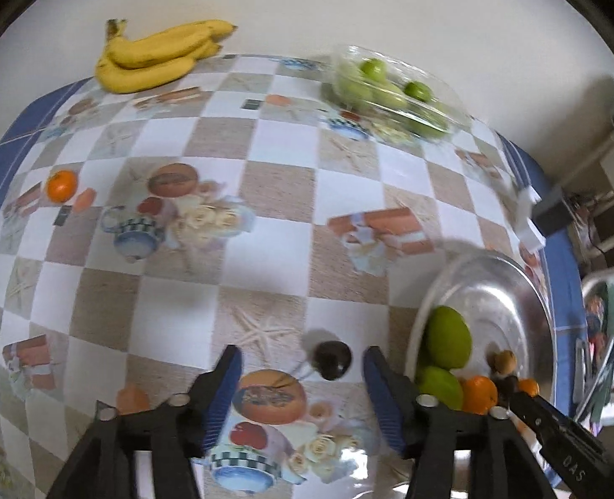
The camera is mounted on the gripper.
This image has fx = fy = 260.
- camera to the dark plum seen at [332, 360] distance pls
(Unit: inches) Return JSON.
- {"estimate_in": 6.2}
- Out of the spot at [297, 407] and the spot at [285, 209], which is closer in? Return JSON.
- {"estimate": "spot at [297, 407]"}
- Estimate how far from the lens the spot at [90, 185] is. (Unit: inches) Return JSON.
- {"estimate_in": 7.7}
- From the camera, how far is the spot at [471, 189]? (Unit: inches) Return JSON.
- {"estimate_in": 11.2}
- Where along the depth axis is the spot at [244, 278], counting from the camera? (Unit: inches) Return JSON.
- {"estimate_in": 7.4}
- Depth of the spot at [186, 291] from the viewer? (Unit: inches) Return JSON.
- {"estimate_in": 6.9}
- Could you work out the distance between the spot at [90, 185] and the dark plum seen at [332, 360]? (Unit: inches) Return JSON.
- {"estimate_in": 11.3}
